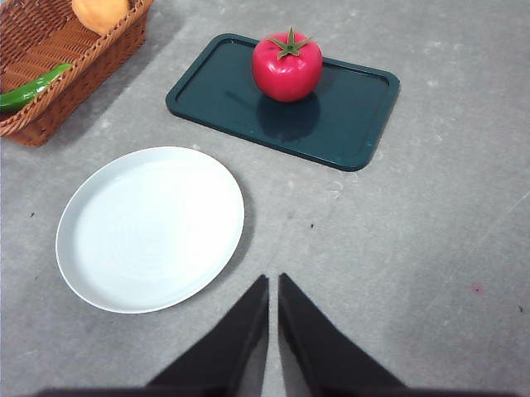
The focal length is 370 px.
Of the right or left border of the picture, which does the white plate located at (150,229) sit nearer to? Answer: left
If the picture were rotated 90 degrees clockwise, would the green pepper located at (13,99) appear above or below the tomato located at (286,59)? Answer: above
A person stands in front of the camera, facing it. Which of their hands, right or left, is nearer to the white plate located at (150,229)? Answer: right
